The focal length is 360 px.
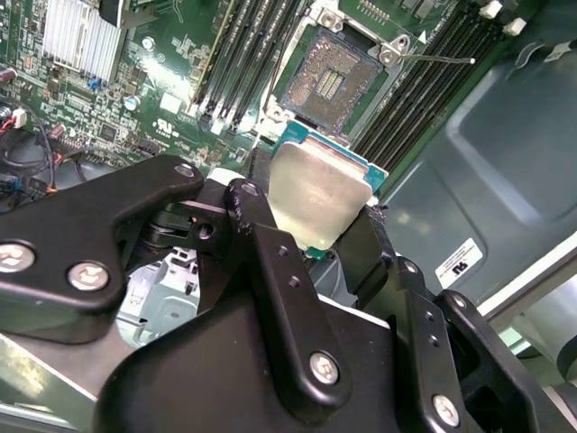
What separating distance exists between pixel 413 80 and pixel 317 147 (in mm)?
149

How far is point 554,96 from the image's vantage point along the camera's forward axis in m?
0.192

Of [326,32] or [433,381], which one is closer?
[433,381]

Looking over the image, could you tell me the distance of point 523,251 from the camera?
0.547 feet

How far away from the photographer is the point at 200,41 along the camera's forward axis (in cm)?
23.7

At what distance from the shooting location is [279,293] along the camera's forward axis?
0.072 m

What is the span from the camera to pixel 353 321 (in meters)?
0.088

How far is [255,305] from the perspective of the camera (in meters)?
0.076

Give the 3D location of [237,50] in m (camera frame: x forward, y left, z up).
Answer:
(0.238, 0.033, 0.110)

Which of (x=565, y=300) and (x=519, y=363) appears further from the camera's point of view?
(x=565, y=300)

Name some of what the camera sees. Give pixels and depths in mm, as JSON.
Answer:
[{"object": "thin metal lever", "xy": [442, 60], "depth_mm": 237}, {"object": "cpu", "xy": [317, 193], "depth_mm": 143}]

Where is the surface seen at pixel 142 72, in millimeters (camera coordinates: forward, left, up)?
(249, 101, 100)

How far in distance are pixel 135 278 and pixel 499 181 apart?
0.278m

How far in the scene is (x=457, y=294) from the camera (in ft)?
0.382

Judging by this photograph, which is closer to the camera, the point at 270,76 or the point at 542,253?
the point at 542,253

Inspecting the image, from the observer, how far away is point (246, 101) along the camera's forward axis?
0.844 feet

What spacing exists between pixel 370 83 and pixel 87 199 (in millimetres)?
220
